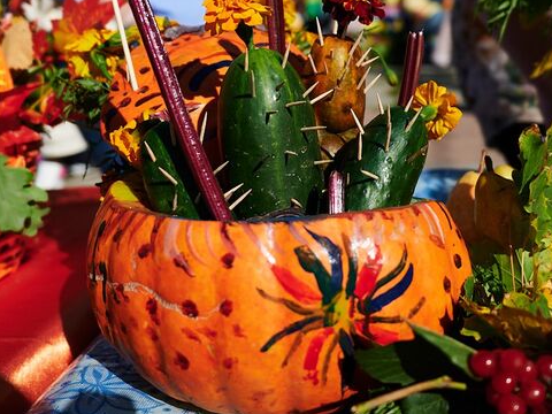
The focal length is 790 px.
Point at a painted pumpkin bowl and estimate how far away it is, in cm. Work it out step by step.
Pixel: (267, 299)
Opposite edges: (94, 309), (460, 285)
Size in the image = √((460 - 94)² + (309 - 285)²) = 367 px
Physical size ≈ 22.6 cm
Depth = focal length · physical size / size in the image = 790 · 22.6 / 367 = 48.6 cm
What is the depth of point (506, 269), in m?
0.534
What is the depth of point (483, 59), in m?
1.612
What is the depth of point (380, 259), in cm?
48.1
